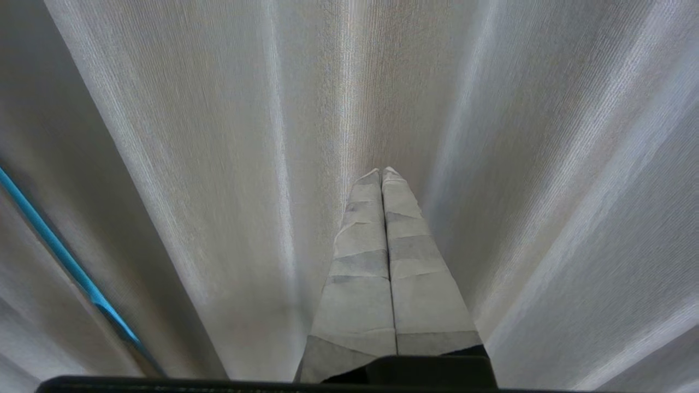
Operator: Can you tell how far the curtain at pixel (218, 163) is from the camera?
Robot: Its depth is about 37.5 cm.
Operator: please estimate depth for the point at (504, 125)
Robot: About 34.2 cm from the camera.
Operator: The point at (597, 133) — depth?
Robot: It's about 32.4 cm away.
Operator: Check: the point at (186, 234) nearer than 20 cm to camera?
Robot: No.
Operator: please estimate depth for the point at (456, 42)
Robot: Its depth is about 30.1 cm.
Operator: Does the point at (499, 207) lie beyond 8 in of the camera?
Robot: Yes.
